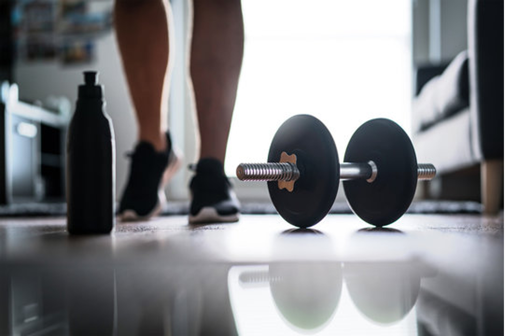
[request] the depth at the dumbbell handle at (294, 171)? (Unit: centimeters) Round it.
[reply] around 120 cm
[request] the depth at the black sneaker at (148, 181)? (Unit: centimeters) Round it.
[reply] around 153 cm
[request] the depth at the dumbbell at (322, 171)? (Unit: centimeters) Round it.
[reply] around 115 cm
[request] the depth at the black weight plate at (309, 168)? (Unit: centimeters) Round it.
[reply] around 119 cm
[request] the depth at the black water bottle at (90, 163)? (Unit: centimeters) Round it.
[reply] around 112 cm
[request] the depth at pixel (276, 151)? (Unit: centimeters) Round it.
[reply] around 130 cm
